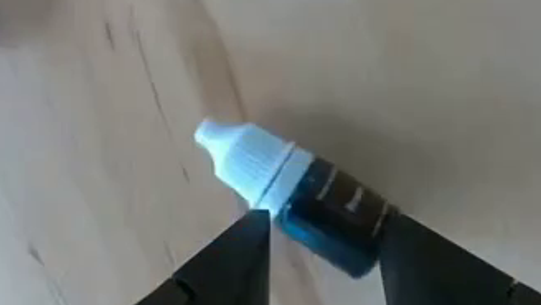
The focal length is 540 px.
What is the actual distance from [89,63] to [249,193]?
53mm

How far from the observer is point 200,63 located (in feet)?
0.411

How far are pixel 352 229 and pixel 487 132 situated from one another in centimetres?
4.3

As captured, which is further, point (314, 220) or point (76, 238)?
point (76, 238)

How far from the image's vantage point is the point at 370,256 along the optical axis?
105 millimetres

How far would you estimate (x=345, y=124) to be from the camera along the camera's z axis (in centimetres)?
12.4

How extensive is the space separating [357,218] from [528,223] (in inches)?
1.88

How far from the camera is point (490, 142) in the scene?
12.1cm

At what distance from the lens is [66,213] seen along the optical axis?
0.136m

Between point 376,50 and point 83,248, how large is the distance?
8.8cm

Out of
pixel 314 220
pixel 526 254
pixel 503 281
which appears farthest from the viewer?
pixel 526 254

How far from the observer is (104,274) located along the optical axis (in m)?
0.138

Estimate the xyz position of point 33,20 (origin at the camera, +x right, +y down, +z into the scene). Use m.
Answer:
(-0.056, -0.031, 0.128)

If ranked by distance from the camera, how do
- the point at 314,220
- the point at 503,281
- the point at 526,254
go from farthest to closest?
the point at 526,254 → the point at 314,220 → the point at 503,281

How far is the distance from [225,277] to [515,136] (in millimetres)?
80

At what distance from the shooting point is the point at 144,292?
0.450 ft

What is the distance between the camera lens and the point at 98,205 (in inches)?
5.30

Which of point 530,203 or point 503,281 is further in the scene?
point 530,203

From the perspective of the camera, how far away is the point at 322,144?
0.125m

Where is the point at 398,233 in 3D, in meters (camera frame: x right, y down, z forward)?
(0.023, 0.014, 0.095)

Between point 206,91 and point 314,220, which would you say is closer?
point 314,220

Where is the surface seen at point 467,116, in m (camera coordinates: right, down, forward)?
(0.045, -0.008, 0.120)

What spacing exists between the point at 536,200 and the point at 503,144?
0.016m
